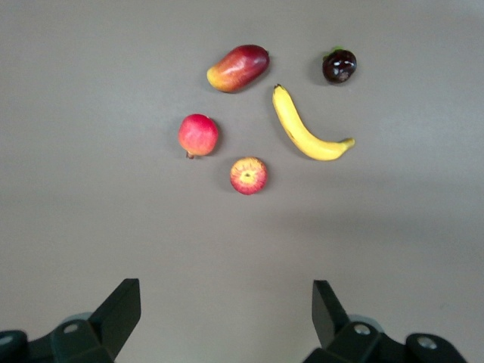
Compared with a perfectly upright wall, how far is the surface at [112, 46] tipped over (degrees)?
90 degrees
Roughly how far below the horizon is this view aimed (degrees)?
81 degrees
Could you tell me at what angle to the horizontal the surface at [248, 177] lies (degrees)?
6 degrees
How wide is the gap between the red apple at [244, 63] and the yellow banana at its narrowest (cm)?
3.5 cm
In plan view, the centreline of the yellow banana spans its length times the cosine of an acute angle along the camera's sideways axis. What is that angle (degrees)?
34 degrees
